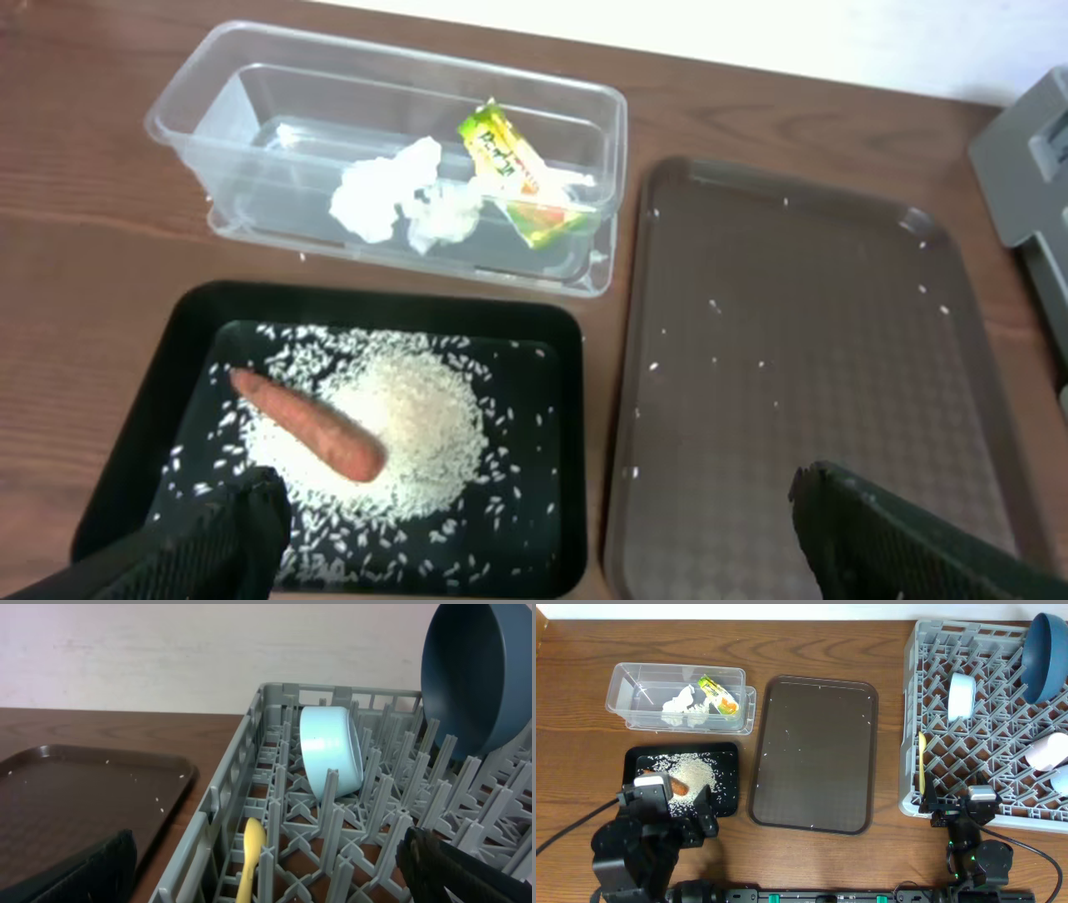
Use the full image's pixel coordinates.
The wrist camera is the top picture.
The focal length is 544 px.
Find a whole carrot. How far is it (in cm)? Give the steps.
Location: (309, 424)
Edge pixels: (295, 437), (320, 402)
Size in the image = √((320 - 295)² + (437 - 402)²) = 43 px
Physical size ≈ 2.7 cm
Distance from the camera = focal length × physical size / size in the image = 544 × 2.7 / 43 = 34.2 cm
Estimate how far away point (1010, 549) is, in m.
0.371
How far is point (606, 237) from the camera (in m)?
0.476
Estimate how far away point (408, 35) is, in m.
0.611
